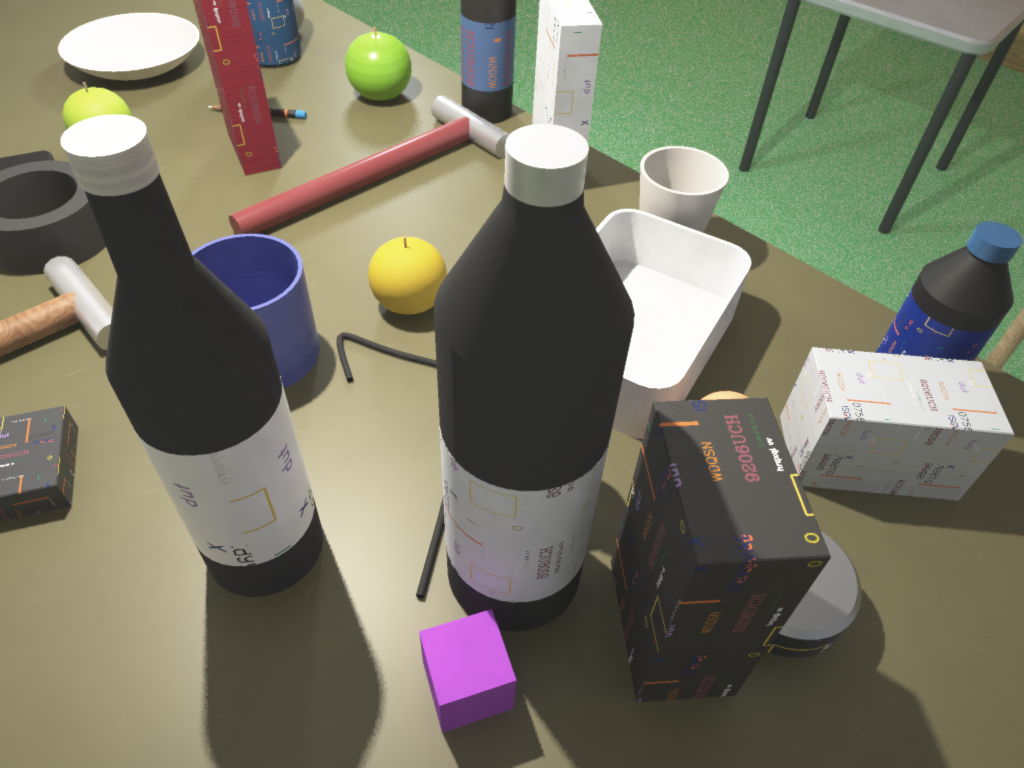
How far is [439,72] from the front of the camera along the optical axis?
97.0 cm

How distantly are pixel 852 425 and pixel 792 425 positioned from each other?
69 mm

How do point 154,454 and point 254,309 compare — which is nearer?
point 154,454

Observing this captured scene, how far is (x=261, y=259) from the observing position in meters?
0.61

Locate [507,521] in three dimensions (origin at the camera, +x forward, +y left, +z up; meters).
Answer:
(0.383, 0.002, -0.069)

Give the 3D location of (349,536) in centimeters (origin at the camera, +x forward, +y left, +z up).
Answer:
(51.8, 11.0, -10.4)

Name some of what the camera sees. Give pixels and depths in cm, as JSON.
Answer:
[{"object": "box", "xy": [566, 64], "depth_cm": 69.9}, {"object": "cup", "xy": [681, 177], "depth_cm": 72.7}]

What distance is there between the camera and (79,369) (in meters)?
0.61

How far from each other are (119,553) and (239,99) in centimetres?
45.7

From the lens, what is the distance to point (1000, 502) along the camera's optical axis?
556 mm

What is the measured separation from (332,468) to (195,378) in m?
0.22

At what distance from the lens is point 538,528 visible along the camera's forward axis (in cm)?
38.8

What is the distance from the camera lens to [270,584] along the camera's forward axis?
47.8 centimetres

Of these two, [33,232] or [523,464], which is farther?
[33,232]

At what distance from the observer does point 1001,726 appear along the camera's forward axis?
449mm

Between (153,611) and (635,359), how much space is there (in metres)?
0.40

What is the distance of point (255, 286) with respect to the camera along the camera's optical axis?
63.1 cm

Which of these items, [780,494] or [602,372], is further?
[780,494]
